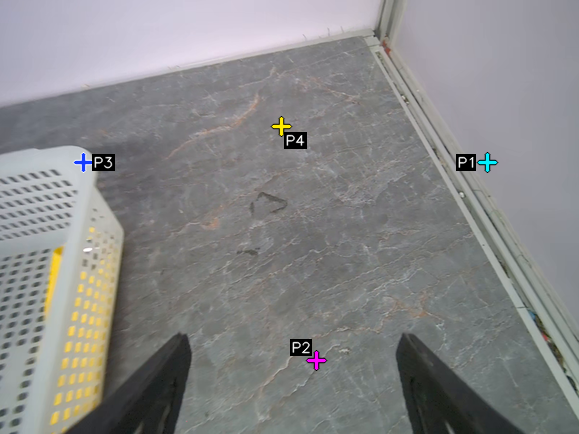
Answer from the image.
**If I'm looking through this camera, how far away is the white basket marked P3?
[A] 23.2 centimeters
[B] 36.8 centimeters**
A

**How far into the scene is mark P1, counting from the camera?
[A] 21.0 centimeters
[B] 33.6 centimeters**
B

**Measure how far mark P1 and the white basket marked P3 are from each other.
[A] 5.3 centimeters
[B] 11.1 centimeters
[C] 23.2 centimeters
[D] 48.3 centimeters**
D

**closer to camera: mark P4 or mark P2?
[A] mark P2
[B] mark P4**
A

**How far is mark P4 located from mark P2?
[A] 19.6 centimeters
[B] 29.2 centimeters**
B

